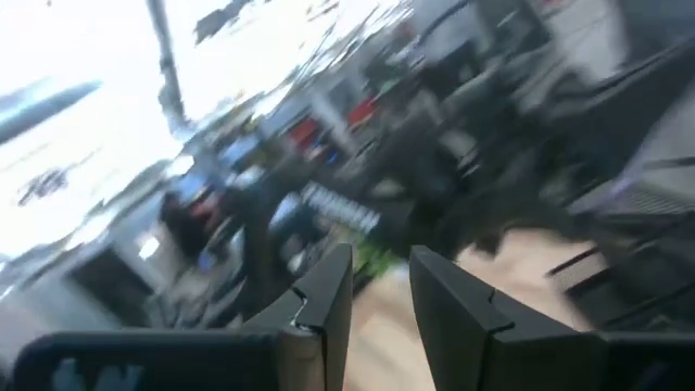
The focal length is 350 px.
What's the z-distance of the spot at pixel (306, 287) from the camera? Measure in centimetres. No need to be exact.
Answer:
8 cm
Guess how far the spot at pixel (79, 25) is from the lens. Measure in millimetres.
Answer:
2676 mm
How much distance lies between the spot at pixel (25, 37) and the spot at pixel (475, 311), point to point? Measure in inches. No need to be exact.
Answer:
143 in
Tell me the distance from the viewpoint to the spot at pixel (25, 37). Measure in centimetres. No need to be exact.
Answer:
255 cm
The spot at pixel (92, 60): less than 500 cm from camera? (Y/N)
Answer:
Y
